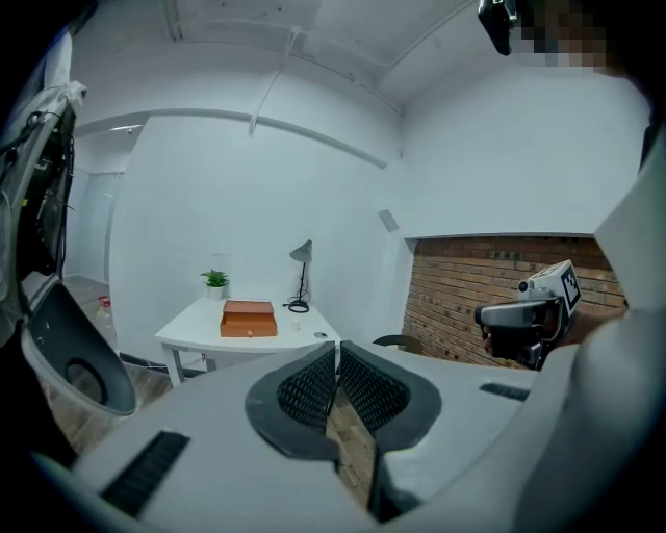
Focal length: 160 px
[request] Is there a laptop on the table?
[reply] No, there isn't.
[request] Report the depth value at the surface at column 469, row 333. (in mm) Digits only.
[reply] 856
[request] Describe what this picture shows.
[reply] A wide-angle gripper camera looks across a white-walled room towards a table holding a potted plant, an orange-brown box and a desk lamp, with a person holding a handheld device on the right.
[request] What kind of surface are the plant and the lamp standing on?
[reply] They are standing on a white table against a white wall.
[request] Need depth of the drawer box near column 248, row 320 from the camera. (in mm) Digits only.
[reply] 703
[request] Distance between the surface at column 359, row 404 and the drawer box near column 248, row 320 please
(in mm) Digits only.
[reply] 792
